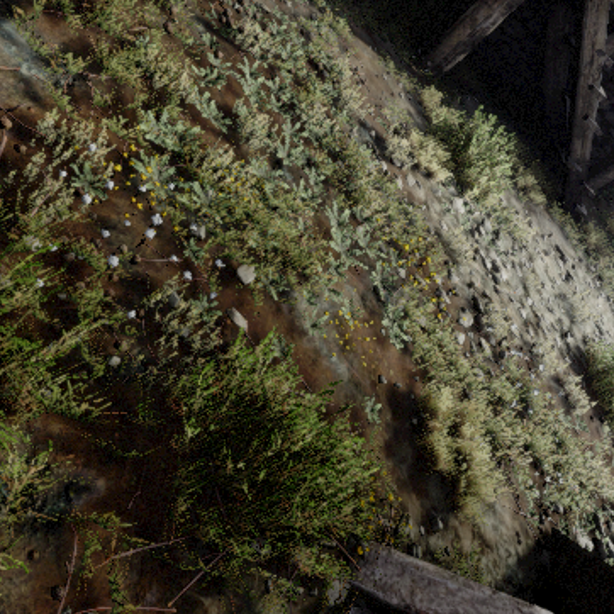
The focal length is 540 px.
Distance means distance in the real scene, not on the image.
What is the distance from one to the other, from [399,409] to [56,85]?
3120mm

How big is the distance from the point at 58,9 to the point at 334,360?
2980mm

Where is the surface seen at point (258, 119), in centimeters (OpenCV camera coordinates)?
(-38, -146, 432)

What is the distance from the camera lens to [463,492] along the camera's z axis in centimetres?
387

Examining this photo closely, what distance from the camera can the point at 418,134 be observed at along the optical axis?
641cm

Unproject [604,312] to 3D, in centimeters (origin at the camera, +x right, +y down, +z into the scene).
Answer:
(470, 11, 859)

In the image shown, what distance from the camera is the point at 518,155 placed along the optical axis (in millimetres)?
8918

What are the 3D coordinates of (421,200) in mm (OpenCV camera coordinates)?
(1255, -1152, 6007)

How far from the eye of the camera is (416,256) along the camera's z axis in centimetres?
532

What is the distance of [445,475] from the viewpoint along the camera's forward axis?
13.2 ft

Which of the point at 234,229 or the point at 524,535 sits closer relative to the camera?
the point at 234,229

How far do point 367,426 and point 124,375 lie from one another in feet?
5.67

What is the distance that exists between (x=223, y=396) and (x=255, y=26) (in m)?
3.69

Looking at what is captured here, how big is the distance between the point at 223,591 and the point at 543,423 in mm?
3682

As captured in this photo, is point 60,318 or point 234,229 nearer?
point 60,318

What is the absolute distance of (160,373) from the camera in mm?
2841

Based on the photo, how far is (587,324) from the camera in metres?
7.78

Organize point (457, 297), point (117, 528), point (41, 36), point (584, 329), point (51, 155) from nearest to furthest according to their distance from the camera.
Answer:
point (117, 528) < point (51, 155) < point (41, 36) < point (457, 297) < point (584, 329)

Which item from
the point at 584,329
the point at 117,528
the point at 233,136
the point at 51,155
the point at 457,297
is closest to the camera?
the point at 117,528

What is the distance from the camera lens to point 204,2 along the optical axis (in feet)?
16.2

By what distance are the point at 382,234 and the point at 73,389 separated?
10.9 feet

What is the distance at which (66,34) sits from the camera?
11.8 ft

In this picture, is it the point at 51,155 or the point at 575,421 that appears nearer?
the point at 51,155
